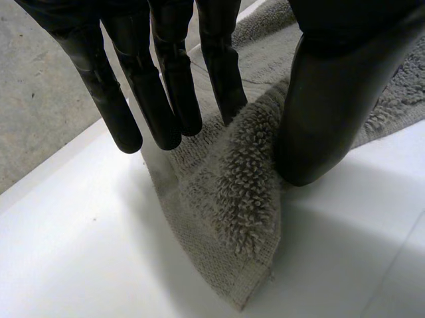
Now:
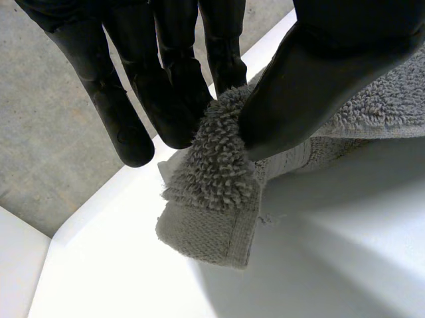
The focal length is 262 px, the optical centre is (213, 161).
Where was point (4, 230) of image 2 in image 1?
out of view
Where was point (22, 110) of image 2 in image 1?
out of view
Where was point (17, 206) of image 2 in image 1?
out of view
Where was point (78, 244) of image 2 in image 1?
out of view
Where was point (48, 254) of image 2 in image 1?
out of view
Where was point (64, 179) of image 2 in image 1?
out of view
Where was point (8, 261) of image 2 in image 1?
out of view
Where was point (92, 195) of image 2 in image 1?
out of view
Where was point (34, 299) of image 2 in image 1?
out of view
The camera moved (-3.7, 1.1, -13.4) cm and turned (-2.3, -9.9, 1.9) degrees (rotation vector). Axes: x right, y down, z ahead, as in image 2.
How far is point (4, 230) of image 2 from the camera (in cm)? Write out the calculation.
Same point in image 1: out of view, so can't triangulate
Depth ≈ 50.7 cm
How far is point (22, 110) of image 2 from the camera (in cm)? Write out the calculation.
Same point in image 1: out of view, so can't triangulate
Depth ≈ 54.9 cm
